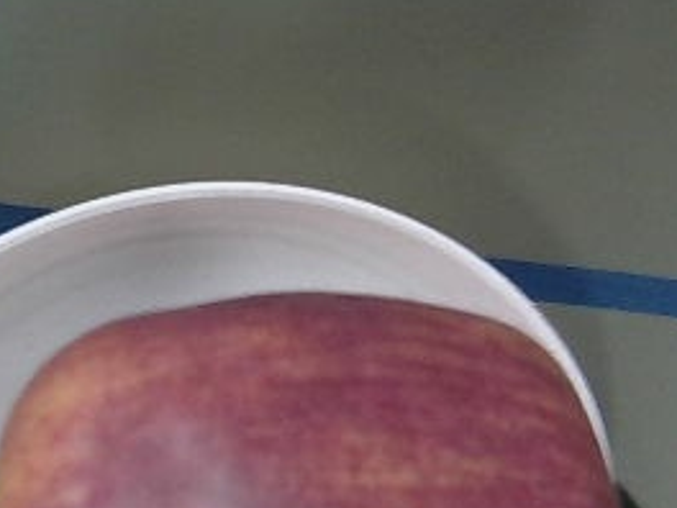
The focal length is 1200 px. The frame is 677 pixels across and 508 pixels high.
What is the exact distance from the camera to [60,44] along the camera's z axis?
25.4 centimetres

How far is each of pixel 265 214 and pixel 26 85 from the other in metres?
0.059

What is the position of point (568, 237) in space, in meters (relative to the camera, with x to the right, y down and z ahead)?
(0.055, -0.004, 0.298)

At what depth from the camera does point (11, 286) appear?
251 mm

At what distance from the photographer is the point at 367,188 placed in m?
0.281

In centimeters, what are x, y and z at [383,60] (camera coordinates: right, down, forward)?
(1.0, -4.3, 27.2)

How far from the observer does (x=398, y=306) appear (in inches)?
5.55

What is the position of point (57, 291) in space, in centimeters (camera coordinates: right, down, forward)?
(-6.2, 0.8, 25.9)

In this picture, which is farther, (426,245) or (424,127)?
(424,127)

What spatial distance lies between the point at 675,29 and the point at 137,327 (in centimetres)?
19.0

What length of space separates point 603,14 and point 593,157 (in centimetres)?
3.4

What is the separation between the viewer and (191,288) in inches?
10.69

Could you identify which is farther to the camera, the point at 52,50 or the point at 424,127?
the point at 424,127

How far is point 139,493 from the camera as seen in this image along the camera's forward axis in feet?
0.383

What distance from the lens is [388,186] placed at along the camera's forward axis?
0.283m

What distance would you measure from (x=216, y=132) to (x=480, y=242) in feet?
0.230

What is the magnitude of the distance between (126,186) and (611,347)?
13.0cm

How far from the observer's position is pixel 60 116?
0.259 m

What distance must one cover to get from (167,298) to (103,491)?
0.155 m

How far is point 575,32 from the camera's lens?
0.922 ft
